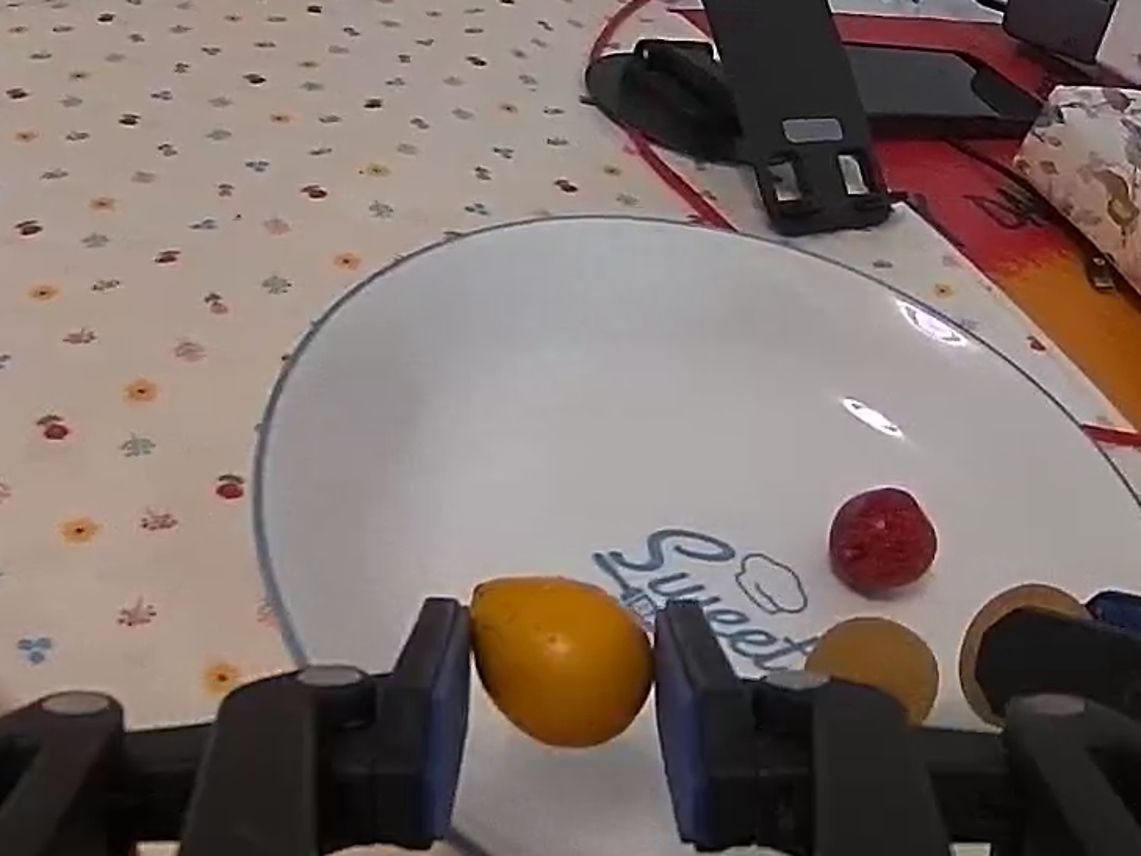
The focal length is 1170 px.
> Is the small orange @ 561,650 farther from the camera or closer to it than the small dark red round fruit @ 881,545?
closer
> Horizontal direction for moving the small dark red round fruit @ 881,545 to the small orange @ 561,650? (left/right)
left
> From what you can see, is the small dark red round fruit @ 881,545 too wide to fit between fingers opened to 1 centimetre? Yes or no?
yes
